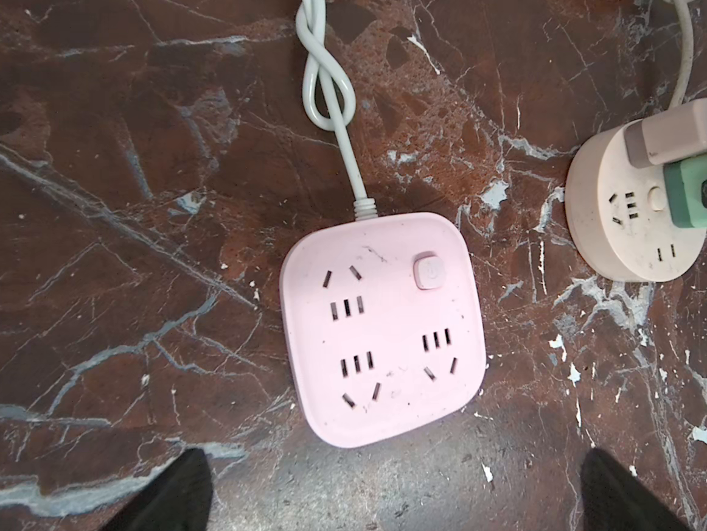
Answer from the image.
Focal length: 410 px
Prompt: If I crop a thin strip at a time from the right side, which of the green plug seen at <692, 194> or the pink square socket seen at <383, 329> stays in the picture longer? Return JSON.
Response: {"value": "the pink square socket"}

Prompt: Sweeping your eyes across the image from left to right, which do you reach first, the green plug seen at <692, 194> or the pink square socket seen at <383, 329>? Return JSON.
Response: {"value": "the pink square socket"}

